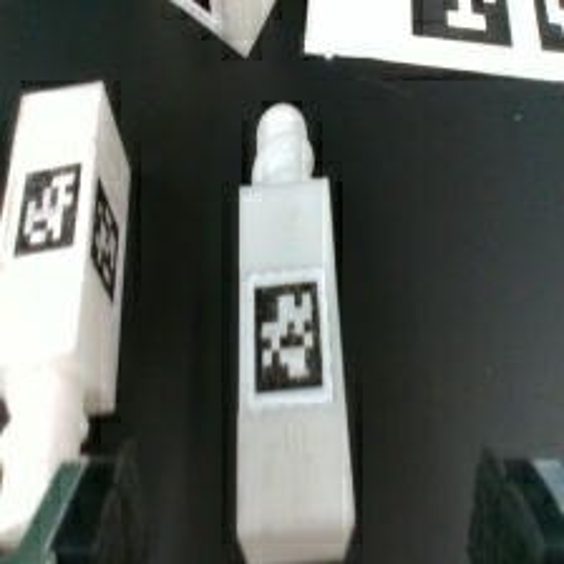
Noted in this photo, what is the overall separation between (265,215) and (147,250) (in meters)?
0.06

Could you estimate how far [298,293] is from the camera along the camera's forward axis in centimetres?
12.0

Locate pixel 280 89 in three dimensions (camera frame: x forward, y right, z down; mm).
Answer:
(188, -3, -50)

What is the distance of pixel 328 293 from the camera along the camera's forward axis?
12.0cm

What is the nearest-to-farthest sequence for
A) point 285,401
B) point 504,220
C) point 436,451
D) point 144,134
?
1. point 285,401
2. point 436,451
3. point 504,220
4. point 144,134

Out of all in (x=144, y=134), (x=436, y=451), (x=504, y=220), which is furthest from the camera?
(x=144, y=134)

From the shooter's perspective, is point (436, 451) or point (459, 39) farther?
point (459, 39)

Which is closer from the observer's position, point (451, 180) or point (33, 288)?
point (33, 288)

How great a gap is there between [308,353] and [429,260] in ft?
0.23

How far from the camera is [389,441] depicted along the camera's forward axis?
13.7 centimetres

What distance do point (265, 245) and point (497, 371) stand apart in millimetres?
88

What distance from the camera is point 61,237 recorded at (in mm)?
131

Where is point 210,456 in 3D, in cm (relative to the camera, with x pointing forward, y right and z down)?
(13.8, -2.6, 3.5)

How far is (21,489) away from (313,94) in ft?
0.46

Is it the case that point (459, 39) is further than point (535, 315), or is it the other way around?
point (459, 39)

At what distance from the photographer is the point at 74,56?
7.85 inches

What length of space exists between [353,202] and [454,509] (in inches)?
2.98

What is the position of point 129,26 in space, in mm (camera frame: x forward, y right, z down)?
(204, -80, -72)

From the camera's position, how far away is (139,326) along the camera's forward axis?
6.06 inches

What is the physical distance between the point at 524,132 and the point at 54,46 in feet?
0.74

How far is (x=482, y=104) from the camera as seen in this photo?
0.18m

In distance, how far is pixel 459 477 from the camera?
13.3 centimetres

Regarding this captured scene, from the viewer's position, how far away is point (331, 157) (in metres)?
0.17
